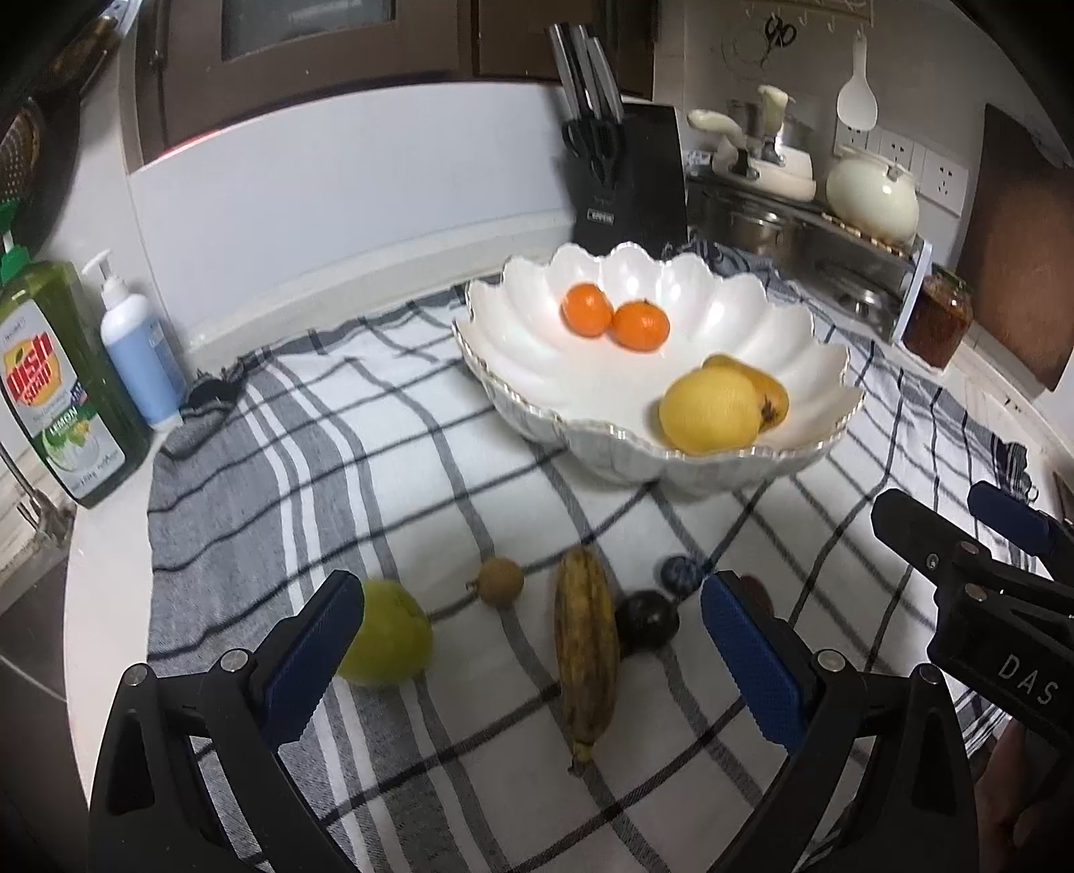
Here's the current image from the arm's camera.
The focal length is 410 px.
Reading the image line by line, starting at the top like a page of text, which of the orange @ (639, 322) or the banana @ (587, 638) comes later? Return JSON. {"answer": "the banana"}
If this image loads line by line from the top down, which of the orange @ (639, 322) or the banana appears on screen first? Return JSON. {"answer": "the orange"}
